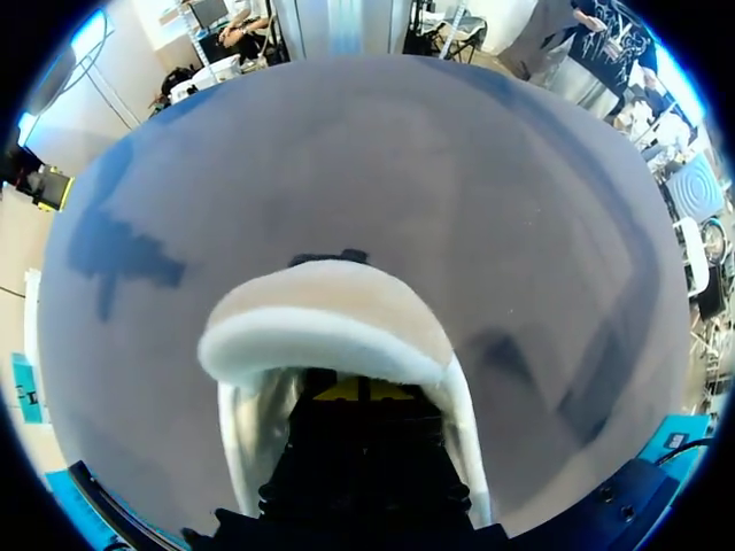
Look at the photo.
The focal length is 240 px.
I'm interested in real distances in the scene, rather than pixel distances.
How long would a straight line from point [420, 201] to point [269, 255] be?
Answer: 116 mm.
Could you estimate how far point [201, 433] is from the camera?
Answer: 129 mm.
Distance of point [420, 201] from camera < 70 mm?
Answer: No.
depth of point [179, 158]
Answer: 187 mm.
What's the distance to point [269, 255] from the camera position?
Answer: 161 mm.
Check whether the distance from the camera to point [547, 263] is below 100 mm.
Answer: No.
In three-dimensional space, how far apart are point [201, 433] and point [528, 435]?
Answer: 255 mm.
